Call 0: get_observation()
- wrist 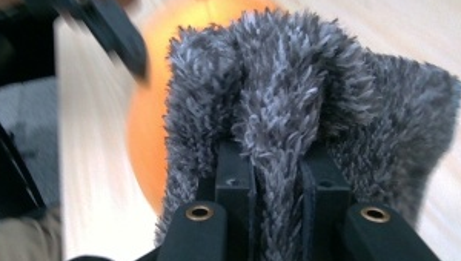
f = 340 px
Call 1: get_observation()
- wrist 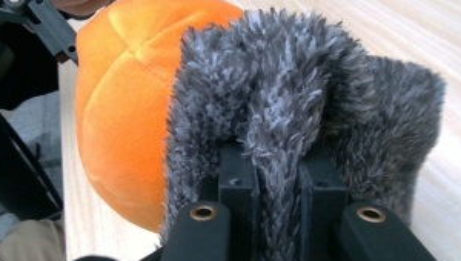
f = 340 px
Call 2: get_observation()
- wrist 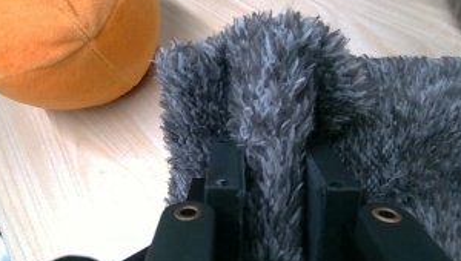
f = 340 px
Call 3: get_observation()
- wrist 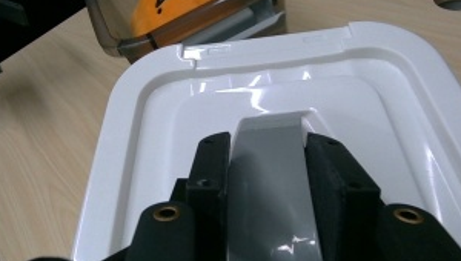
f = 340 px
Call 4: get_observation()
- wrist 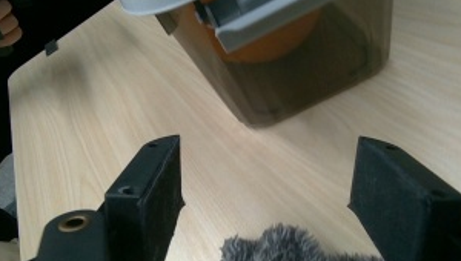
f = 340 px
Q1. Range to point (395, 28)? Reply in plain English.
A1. From the lens, point (395, 28) is about 26.6cm away.

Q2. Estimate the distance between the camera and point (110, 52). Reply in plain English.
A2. The z-distance from the camera to point (110, 52) is 45.2cm.

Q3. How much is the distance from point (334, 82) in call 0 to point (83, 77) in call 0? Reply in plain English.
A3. The straight-line distance between point (334, 82) in call 0 and point (83, 77) in call 0 is 34.0cm.

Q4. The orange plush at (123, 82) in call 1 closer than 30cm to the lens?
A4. yes

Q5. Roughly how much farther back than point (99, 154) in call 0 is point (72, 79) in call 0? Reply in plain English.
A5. The depth gap between point (99, 154) in call 0 and the farther point (72, 79) in call 0 is 8.3cm.

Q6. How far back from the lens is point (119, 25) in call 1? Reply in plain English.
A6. Point (119, 25) in call 1 sits 11.6cm from the camera.

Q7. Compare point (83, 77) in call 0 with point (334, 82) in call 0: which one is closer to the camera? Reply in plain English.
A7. Between point (83, 77) in call 0 and point (334, 82) in call 0, the one that comes first in depth is point (334, 82) in call 0.

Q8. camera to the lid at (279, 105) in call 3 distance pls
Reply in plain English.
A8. The depth of the lid at (279, 105) in call 3 is 15.5cm.

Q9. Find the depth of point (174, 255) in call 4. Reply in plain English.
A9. Point (174, 255) in call 4 has a depth from the camera of 21.6cm.

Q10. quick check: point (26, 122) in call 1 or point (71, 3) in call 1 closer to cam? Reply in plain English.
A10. Of point (26, 122) in call 1 and point (71, 3) in call 1, the one in front from the camera's view is point (71, 3) in call 1.

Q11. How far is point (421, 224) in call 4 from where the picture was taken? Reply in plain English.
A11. Judging by eye, point (421, 224) in call 4 is 6.7cm from the camera.

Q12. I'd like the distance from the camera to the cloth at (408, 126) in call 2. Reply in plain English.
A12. The depth of the cloth at (408, 126) in call 2 is 9.4cm.

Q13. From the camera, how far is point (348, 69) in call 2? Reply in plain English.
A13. Point (348, 69) in call 2 sits 8.6cm from the camera.

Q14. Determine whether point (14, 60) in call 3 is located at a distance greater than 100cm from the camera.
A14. no

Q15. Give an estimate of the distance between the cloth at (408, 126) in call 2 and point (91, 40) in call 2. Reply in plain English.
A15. The estimated distance from point (91, 40) in call 2 to the cloth at (408, 126) in call 2 is 15.6cm.

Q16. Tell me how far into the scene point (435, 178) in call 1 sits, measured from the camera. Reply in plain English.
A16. Judging by eye, point (435, 178) in call 1 is 18.7cm from the camera.

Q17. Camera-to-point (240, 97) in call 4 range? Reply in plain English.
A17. The photo places point (240, 97) in call 4 at a depth of 22.4cm.

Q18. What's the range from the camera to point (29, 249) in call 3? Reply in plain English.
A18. The z-distance from the camera to point (29, 249) in call 3 is 30.8cm.

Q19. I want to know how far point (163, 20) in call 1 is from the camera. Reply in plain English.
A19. Seen from the camera, point (163, 20) in call 1 lies at a depth of 11.2cm.

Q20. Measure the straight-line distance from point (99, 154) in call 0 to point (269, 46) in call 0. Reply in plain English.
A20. The distance separating point (99, 154) in call 0 and point (269, 46) in call 0 is roughly 24.1cm.

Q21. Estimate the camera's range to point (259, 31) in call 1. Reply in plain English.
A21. Point (259, 31) in call 1 appears at a camera distance of 8.3cm.

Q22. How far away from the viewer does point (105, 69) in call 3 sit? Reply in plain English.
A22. Point (105, 69) in call 3 lies at roughly 47.2cm from the camera.

